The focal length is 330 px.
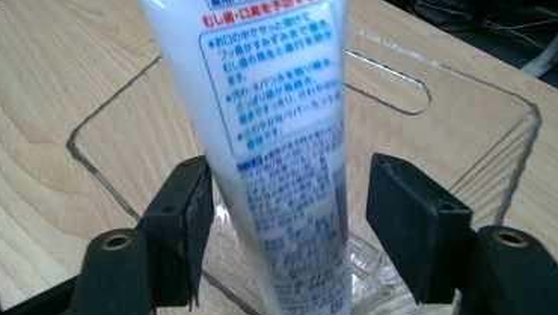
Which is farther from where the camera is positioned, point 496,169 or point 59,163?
point 496,169

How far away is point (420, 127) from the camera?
25.2 cm

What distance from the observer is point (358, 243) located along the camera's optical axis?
19.5cm

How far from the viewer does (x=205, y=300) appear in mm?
169

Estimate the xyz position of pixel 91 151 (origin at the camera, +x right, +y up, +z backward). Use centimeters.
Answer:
(-12.8, 0.4, -21.7)

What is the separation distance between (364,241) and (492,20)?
1.860 m

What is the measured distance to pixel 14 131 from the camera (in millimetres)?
223

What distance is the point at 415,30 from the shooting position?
32.7 centimetres

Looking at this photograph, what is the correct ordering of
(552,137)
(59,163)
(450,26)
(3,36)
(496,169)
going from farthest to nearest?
(450,26) > (3,36) > (552,137) > (496,169) > (59,163)

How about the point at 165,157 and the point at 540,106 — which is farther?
the point at 540,106

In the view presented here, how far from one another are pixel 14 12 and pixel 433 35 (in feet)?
1.350

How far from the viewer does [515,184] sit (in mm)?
227

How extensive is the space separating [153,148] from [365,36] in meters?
0.222

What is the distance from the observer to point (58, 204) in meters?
0.194

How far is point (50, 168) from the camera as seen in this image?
208mm

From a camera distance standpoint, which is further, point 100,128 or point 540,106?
point 540,106

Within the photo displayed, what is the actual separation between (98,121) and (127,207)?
81 mm

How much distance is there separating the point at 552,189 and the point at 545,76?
1527 millimetres

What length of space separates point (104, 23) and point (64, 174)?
0.173 meters

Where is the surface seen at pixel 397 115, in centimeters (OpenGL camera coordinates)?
(9.1, 3.3, -25.8)

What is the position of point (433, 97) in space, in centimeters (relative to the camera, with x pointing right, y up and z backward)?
(12.6, 4.9, -27.3)

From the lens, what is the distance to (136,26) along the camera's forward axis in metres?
0.304

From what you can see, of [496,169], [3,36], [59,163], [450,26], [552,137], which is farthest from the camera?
[450,26]
